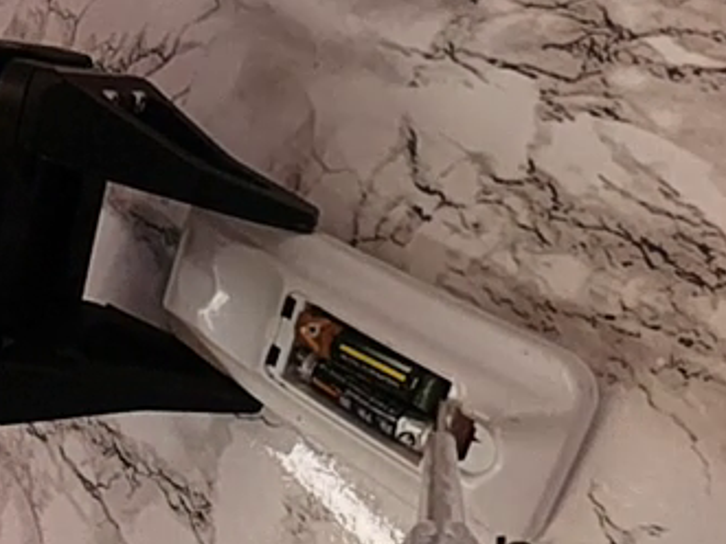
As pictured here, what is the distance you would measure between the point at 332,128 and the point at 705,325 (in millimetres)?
127

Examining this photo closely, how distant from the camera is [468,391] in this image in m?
0.16

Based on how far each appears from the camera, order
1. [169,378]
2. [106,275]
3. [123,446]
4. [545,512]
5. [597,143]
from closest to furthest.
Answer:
[545,512]
[597,143]
[169,378]
[123,446]
[106,275]

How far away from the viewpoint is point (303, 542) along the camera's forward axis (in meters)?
0.20

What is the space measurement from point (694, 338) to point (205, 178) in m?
0.12

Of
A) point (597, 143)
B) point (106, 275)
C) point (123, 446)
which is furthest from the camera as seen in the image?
point (106, 275)

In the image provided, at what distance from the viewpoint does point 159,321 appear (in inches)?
10.01

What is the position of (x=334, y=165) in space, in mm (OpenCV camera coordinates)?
(-9, -32, 227)

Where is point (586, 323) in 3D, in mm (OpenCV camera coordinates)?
(52, 13, 172)

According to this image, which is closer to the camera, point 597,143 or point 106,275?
point 597,143

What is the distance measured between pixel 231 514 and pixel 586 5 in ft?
0.59

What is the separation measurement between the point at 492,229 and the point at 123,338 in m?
0.11

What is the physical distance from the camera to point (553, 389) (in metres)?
0.15

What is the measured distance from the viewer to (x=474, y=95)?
204 millimetres

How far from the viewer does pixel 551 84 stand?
192 millimetres

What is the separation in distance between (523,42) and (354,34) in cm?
6.1

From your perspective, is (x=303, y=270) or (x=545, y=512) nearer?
(x=545, y=512)

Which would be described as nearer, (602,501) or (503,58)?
(602,501)

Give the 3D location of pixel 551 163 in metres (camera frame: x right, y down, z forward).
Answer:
(0.048, -0.027, 0.187)

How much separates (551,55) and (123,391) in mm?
147

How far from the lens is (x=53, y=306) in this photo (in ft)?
0.72

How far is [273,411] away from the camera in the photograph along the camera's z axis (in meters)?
0.20

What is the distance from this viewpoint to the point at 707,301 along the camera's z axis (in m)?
0.16
